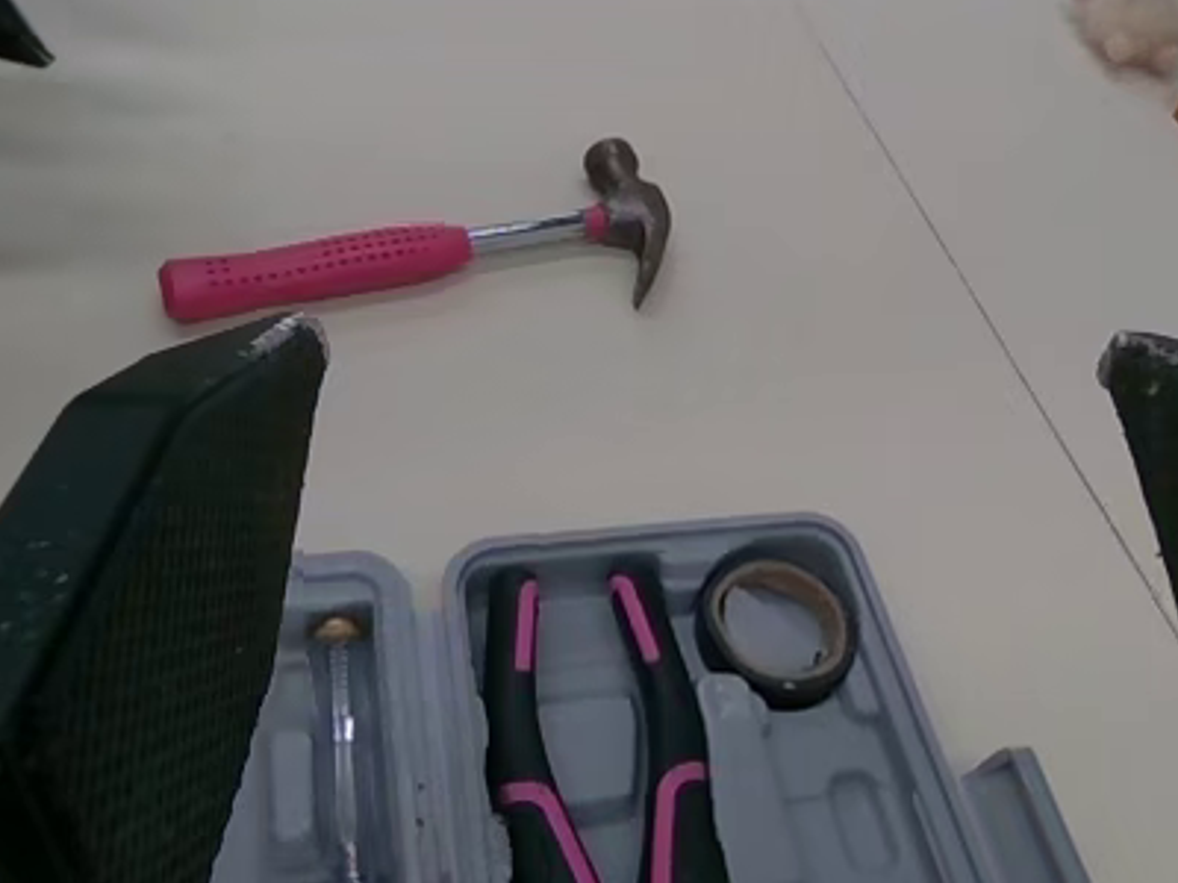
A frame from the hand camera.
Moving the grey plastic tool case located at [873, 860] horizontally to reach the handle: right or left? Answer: left
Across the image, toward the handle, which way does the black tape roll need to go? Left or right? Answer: left
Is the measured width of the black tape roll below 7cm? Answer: yes
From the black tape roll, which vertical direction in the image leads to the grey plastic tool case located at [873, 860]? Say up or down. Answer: down
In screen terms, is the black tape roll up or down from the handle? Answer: down
